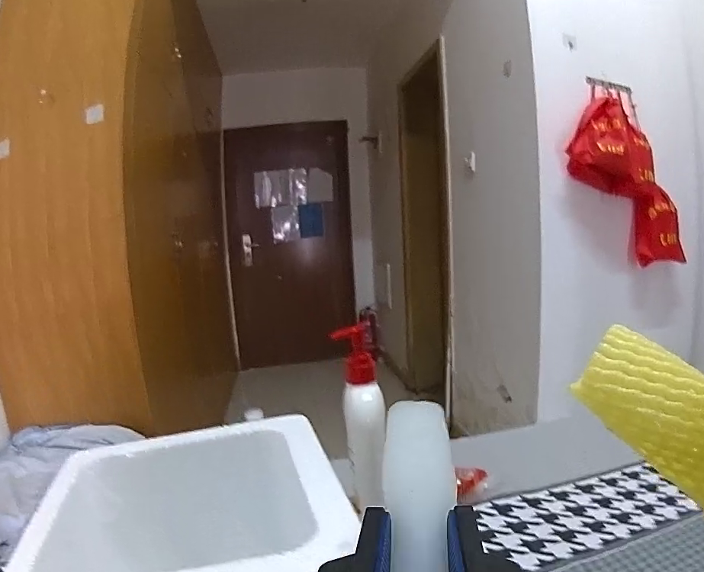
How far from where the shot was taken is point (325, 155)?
12.641 ft

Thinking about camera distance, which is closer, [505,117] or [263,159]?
[505,117]

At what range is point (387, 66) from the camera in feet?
10.334

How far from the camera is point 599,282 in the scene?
1.426 metres

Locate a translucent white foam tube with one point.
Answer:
(419,517)

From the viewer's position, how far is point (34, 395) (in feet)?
4.221

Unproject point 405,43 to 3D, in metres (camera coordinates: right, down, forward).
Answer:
(0.272, -1.554, 2.685)

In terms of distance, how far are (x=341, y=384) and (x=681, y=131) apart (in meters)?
2.655

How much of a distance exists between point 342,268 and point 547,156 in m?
2.695

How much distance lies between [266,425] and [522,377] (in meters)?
1.418

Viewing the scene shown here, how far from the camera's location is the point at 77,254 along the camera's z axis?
4.204ft

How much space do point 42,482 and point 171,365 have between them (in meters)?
0.762

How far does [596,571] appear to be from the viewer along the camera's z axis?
302 millimetres

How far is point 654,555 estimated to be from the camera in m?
0.302

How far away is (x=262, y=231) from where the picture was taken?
382.3 cm

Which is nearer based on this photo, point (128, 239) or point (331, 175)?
point (128, 239)

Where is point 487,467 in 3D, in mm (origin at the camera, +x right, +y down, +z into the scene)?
(162, 215, 517)

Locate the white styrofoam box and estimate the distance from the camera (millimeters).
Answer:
(168,517), 282 millimeters

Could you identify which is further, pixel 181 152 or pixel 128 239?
pixel 181 152
